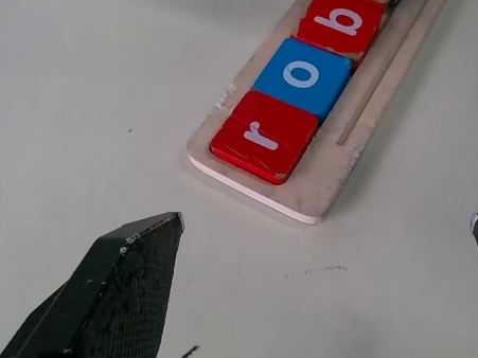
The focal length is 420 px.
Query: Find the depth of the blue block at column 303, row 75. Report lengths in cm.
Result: 17.0 centimetres
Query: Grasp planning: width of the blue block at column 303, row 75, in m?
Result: 0.032 metres
